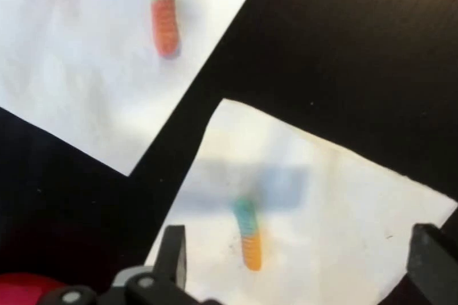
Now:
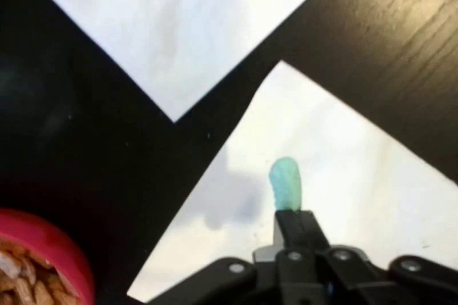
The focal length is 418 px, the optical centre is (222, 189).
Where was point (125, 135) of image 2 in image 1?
[88, 195]
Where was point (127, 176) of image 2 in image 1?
[101, 228]
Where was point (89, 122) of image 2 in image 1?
[54, 190]
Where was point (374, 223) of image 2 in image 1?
[336, 226]
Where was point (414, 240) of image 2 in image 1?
[378, 234]
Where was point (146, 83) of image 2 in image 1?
[93, 149]
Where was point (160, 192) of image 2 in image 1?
[134, 236]
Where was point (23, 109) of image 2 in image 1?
out of view
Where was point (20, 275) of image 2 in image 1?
out of view
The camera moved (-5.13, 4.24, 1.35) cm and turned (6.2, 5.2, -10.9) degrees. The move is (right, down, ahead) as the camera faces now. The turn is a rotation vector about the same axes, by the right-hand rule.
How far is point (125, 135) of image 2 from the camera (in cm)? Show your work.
Same point in image 1: (88, 195)
Lens distortion: small
Without the rotation = (88, 195) rotated by (-6.2, -5.2, 10.9) degrees = (41, 211)
Shift in x = 41 − 125 = -84 px
Pixels from centre = 41 − 222 = -181 px
Depth = (focal length × move right − pixels from centre × move ahead) ÷ shift = (418 × (-5.13) − (-181) × 1.35) ÷ (-84) = (-2144.34 − (-244.35)) ÷ (-84) = -1899.99 ÷ (-84) = 22.6 cm
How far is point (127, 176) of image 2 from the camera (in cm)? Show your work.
Same point in image 1: (101, 228)
Lens distortion: small
Without the rotation = (101, 228) rotated by (-6.2, -5.2, 10.9) degrees = (47, 247)
Shift in x = 47 − 127 = -80 px
Pixels from centre = 47 − 222 = -175 px
Depth = (focal length × move right − pixels from centre × move ahead) ÷ shift = (418 × (-5.13) − (-175) × 1.35) ÷ (-80) = (-2144.34 − (-236.25)) ÷ (-80) = -1908.09 ÷ (-80) = 23.9 cm
